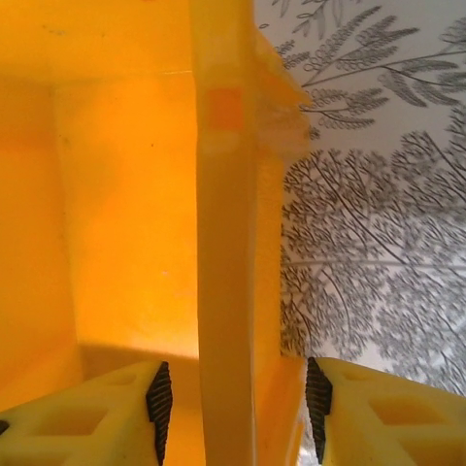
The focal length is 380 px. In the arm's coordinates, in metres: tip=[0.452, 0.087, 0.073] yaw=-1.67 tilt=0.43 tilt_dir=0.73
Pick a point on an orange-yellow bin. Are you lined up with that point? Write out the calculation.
Orange-yellow bin: at (63, 196)
Where the gripper would land: (238, 377)
Offset right in the picture ≈ -0.098 m
Offset up in the picture ≈ 0.040 m
Picture right, in the arm's axes = (cos(yaw), sin(yaw)) = (cos(-1.67), sin(-1.67)) = (-0.099, -0.995)
Picture up, in the arm's axes = (-sin(yaw), cos(yaw)) = (0.995, -0.099)
Move = offset right × picture right + offset up × picture up = -0.098 × (-0.099, -0.995) + 0.040 × (0.995, -0.099) = (0.050, 0.094) m
Goal = tip + move = (0.452, 0.087) + (0.050, 0.094) = (0.502, 0.181) m
Length of the move = √(0.050² + 0.094²) = 0.106 m
Lined up (within 0.02 m)? 0.106 ≥ 0.02, so no
